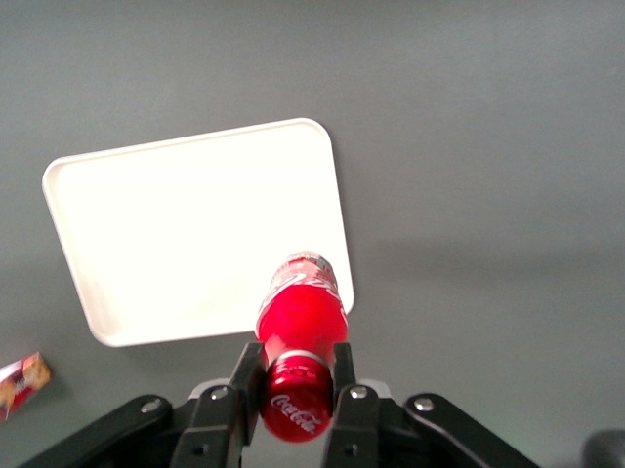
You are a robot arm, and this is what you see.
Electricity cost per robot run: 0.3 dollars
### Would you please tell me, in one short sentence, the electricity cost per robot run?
The electricity cost per robot run is 0.3 dollars.

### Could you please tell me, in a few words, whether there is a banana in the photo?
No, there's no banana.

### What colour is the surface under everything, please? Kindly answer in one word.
Grey

### Please give distance of the bottle @ (304, 315) from the spot at (390, 71). I need it in inches. Roughly is fine. Write numbers in words.
fourteen inches

### From the camera, how far is the spot at (339, 387) in inches? Roughly is fine. Write numbers in words.
five inches

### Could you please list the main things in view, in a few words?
Bottle, tray, snack packet, gripper

### Of the two, the bottle @ (304, 315) and the spot at (437, 201), which one is farther back?
the spot at (437, 201)

